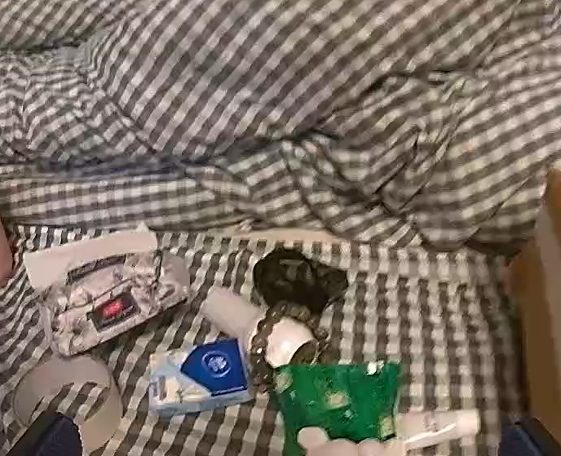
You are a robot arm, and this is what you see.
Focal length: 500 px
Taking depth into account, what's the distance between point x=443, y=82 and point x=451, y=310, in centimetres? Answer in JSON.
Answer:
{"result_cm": 20.4}
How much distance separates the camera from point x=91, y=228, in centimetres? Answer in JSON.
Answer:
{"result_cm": 53.2}
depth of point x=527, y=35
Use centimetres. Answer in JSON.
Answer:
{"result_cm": 42.3}
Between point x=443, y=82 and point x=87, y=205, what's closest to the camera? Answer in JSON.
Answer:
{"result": "point x=443, y=82"}
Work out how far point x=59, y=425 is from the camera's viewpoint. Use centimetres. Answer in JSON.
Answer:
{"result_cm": 9.2}
